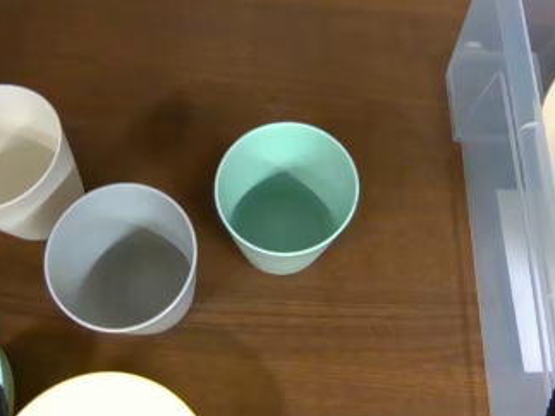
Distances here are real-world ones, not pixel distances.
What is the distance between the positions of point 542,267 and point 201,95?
0.887ft

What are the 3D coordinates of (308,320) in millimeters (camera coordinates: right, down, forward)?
(20, 73, 359)

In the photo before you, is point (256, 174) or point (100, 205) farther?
point (256, 174)

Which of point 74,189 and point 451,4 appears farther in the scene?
point 451,4

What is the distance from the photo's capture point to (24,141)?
13.94 inches

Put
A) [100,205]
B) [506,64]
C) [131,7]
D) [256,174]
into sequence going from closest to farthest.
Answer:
1. [506,64]
2. [100,205]
3. [256,174]
4. [131,7]

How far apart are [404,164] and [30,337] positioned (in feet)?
0.907

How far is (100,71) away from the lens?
1.392 feet

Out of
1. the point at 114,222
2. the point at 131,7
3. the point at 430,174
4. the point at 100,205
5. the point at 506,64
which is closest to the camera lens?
the point at 506,64

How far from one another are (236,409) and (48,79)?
275mm

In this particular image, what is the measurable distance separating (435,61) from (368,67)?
0.177ft

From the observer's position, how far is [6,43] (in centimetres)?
43.1

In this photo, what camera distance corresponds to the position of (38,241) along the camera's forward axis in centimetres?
37.3

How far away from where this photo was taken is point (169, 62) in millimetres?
429

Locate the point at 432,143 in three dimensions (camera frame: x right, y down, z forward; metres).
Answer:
(0.113, -0.047, 0.409)

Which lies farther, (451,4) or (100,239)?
(451,4)

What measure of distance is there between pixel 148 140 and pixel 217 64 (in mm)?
81

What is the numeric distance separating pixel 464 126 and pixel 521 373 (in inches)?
6.61

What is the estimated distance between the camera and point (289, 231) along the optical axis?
378mm

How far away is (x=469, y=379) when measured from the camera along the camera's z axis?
1.141ft

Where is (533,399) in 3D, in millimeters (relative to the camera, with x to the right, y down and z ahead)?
(158, 118, 338)

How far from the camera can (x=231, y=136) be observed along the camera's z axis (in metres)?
0.407

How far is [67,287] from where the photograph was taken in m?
0.304
